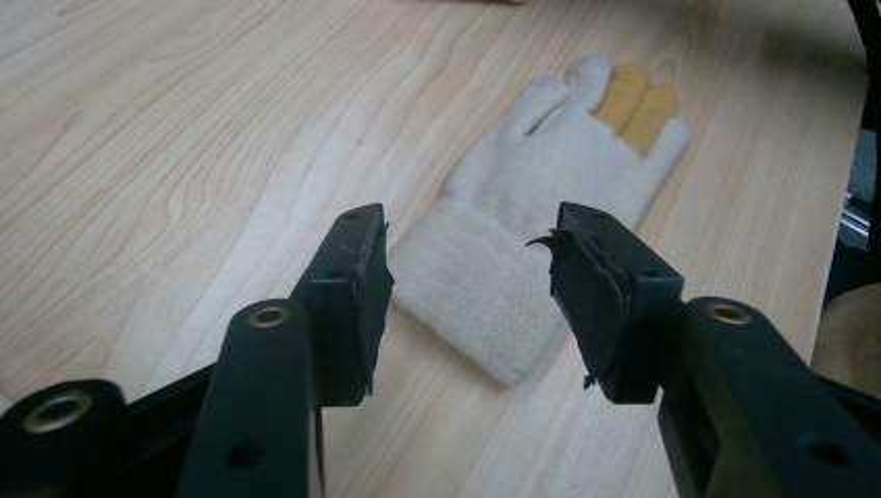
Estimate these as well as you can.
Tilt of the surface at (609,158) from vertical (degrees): 70
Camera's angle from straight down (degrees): 28
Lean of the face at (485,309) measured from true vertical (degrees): 86
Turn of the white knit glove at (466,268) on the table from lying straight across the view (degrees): 52
